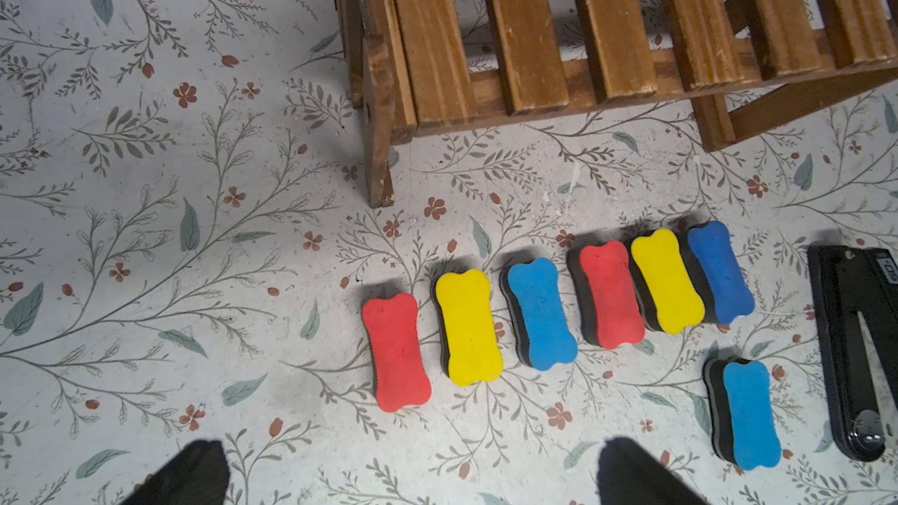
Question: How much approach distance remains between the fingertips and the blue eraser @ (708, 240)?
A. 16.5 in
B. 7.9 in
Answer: B

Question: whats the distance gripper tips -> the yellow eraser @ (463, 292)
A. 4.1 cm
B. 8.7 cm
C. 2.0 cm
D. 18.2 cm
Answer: D

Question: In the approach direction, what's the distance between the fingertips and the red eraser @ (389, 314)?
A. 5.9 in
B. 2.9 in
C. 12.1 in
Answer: A

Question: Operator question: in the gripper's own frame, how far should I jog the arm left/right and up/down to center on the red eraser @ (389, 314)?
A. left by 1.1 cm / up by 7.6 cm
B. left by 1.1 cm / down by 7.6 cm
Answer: B

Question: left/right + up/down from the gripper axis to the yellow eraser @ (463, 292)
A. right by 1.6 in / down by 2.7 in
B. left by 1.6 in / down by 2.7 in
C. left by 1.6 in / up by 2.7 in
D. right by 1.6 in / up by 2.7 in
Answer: A

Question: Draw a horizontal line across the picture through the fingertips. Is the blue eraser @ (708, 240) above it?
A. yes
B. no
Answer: A

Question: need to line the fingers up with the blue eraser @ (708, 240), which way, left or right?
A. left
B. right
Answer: B

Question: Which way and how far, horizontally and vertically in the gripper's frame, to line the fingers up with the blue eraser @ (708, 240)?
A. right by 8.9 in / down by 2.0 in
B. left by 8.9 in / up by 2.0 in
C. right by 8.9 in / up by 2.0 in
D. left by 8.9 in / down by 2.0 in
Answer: A

